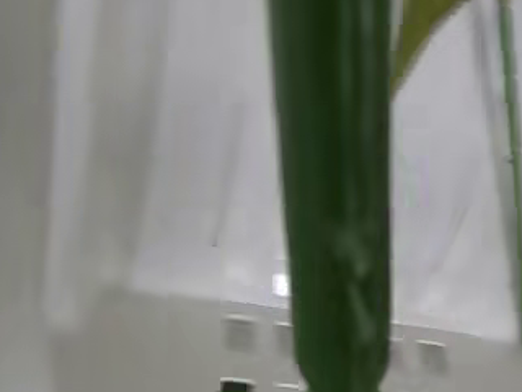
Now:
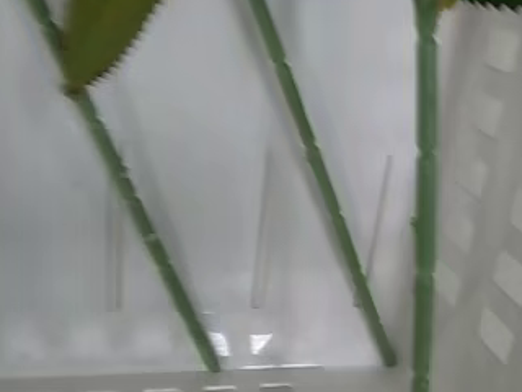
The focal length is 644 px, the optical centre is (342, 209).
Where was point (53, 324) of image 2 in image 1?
[266, 262]
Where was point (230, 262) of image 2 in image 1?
[418, 235]
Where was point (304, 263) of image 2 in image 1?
[477, 246]
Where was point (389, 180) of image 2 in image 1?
out of view
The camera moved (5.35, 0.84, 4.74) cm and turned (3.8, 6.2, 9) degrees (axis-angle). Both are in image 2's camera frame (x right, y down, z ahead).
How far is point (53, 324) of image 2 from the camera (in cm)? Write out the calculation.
Match in image 1: (266, 262)
Lens distortion: small
With the camera's turn undone = (266, 262) rotated by (-3.8, -6.2, -9) degrees = (206, 324)
Disparity in x = 206 − 53 = 153 px
Pixels from centre = 206 − 342 = -136 px
Depth = (focal length × move right − pixels from centre × move ahead) / disparity = (644 × 5.35 − (-136) × 4.74) / 153 = (3445.4 − (-644.64)) / 153 = 4090.04 / 153 = 26.7 cm
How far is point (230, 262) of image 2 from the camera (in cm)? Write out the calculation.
Match in image 1: (418, 235)
Lens distortion: small
With the camera's turn undone = (418, 235) rotated by (-3.8, -6.2, -9) degrees = (355, 271)
Disparity in x = 355 − 230 = 125 px
Pixels from centre = 355 − 342 = 13 px
Depth = (focal length × move right − pixels from centre × move ahead) / disparity = (644 × 5.35 − 13 × 4.74) / 125 = (3445.4 − 61.62) / 125 = 3383.78 / 125 = 27.1 cm
